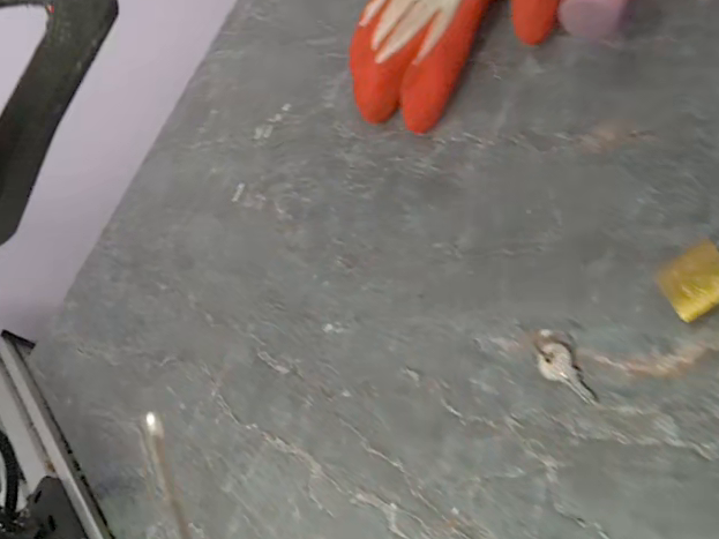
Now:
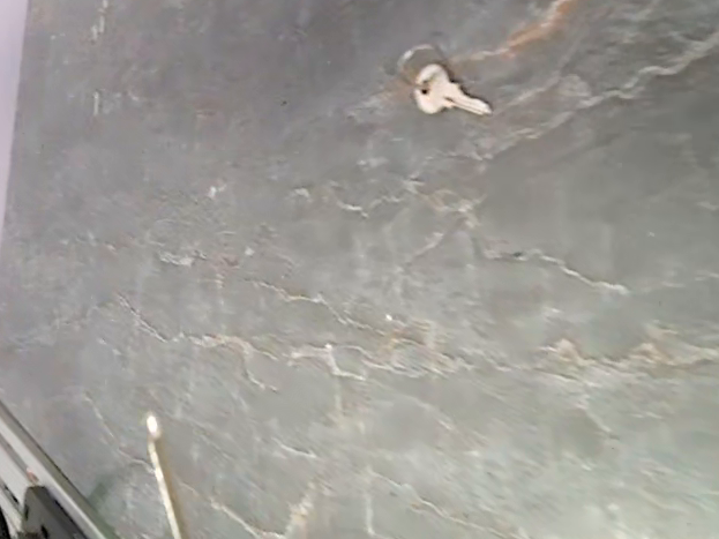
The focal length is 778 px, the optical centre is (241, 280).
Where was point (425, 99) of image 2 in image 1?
[545, 365]
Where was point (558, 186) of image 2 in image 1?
[629, 488]
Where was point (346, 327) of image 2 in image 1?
[415, 498]
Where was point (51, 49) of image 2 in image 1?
[208, 120]
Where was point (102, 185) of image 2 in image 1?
[219, 262]
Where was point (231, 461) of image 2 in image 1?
out of view
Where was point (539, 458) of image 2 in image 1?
out of view
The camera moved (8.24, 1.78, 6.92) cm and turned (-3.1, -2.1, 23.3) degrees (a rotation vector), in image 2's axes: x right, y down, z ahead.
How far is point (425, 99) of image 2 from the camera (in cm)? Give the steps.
Match in image 1: (545, 365)
Lens distortion: small, but non-square pixels can throw off triangulation
Depth ≈ 27.1 cm
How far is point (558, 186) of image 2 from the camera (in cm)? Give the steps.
Match in image 1: (629, 488)
Lens distortion: small, but non-square pixels can throw off triangulation
Depth ≈ 22.8 cm
